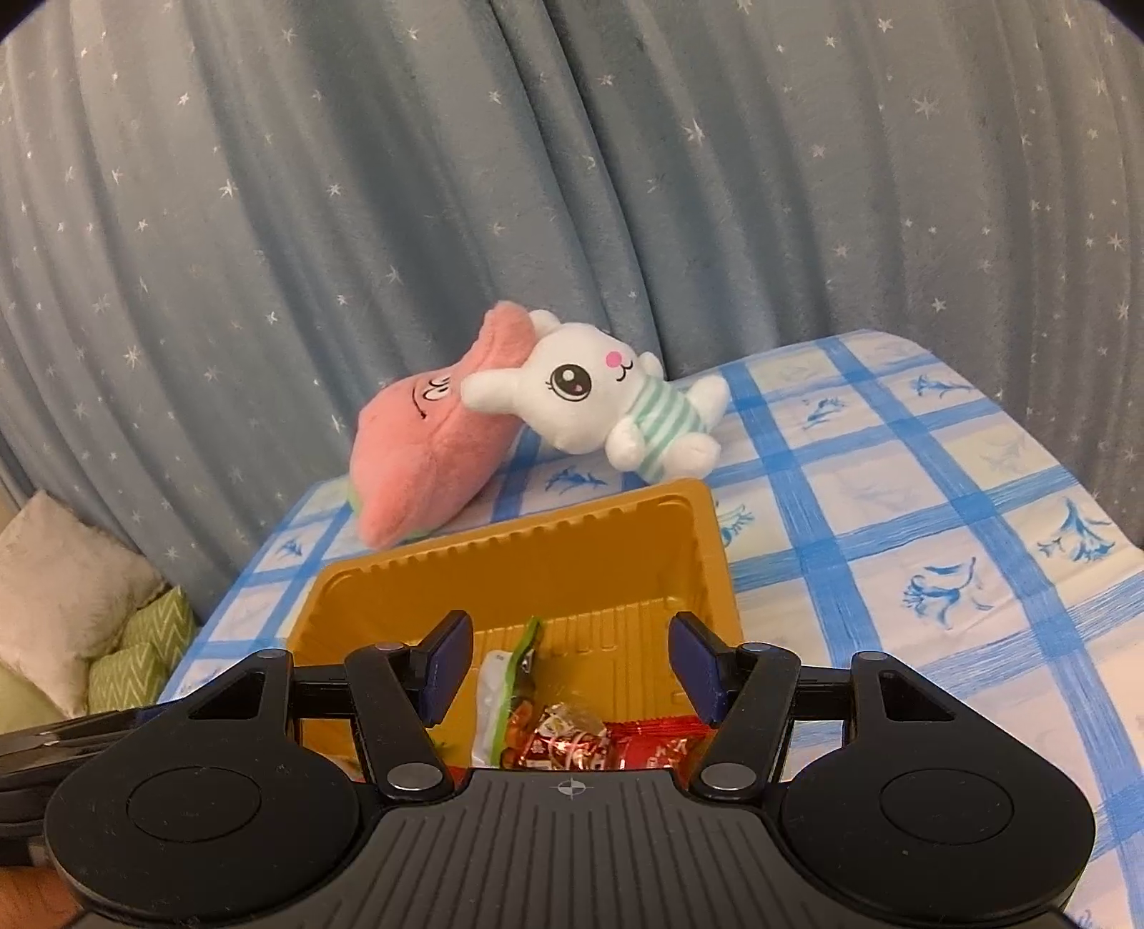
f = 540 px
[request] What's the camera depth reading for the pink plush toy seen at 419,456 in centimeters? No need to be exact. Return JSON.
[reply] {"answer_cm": 41}
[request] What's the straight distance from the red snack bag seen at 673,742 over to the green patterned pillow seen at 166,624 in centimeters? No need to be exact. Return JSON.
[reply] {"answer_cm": 94}
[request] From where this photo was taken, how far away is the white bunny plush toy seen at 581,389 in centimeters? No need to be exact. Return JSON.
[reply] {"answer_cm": 36}
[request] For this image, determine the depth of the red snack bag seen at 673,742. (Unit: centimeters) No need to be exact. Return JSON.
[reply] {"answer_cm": 21}
